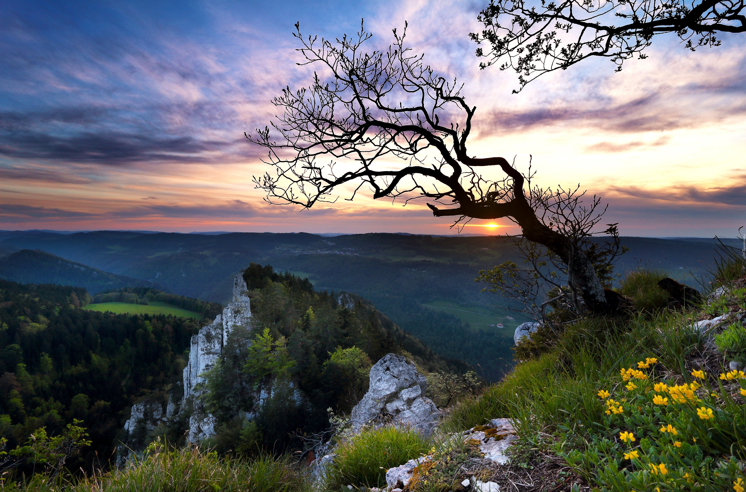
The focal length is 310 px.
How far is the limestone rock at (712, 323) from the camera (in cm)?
351.6
